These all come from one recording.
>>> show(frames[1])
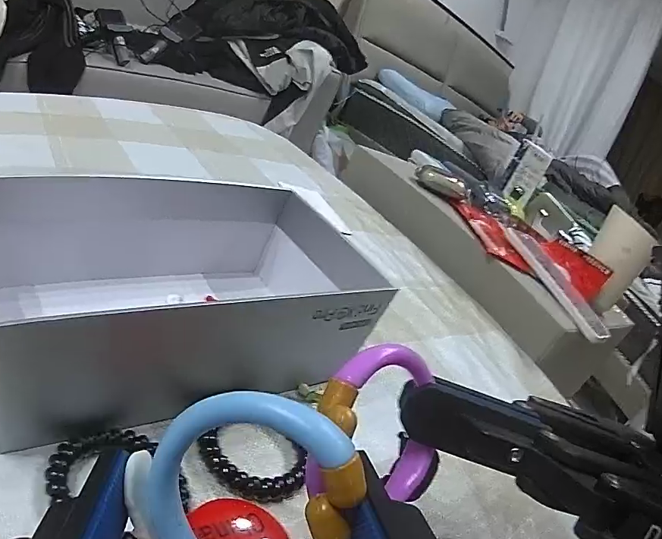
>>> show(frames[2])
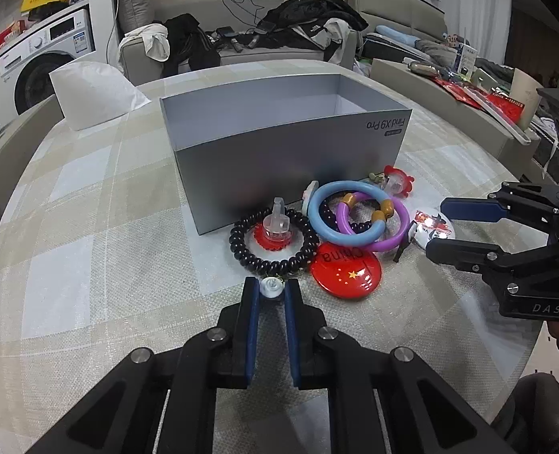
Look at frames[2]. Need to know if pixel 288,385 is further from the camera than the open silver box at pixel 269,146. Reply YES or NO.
NO
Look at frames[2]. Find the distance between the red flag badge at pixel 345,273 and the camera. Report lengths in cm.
13.0
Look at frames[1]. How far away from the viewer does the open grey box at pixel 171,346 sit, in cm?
15.1
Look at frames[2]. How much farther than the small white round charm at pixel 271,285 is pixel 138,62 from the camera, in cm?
67.6
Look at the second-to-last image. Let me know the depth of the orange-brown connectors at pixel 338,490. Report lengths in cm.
8.9
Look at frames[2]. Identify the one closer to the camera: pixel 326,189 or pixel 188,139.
pixel 326,189
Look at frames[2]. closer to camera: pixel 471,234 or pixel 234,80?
pixel 471,234
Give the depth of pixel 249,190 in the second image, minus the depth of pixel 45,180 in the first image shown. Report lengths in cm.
-2.8
